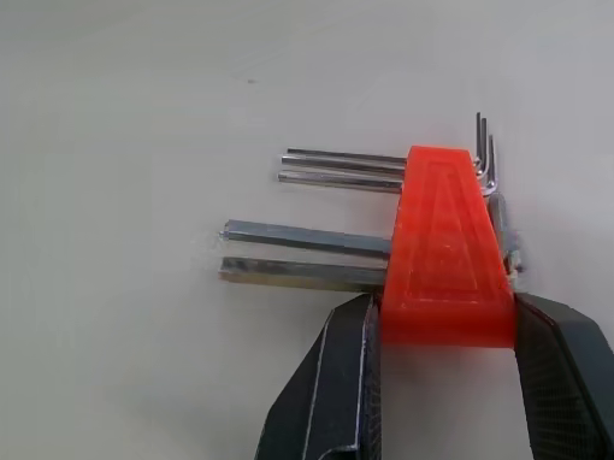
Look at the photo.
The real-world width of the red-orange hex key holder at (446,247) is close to 2.2 cm.
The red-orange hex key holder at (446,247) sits 9.8 cm from the camera.
